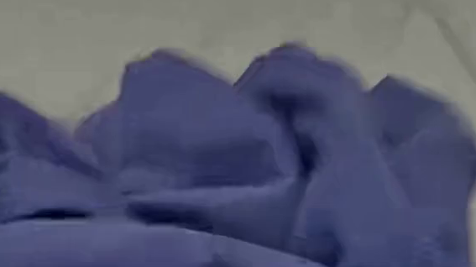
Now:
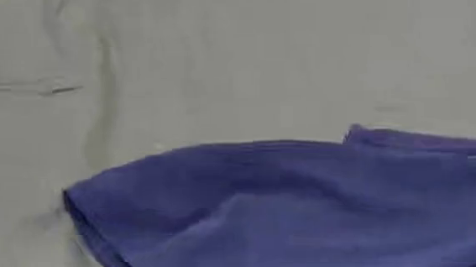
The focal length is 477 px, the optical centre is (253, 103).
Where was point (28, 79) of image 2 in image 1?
out of view
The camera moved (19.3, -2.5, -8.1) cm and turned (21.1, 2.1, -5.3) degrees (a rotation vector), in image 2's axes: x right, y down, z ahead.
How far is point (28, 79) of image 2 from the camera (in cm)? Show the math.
Same point in image 1: out of view, so can't triangulate
Depth ≈ 38.0 cm
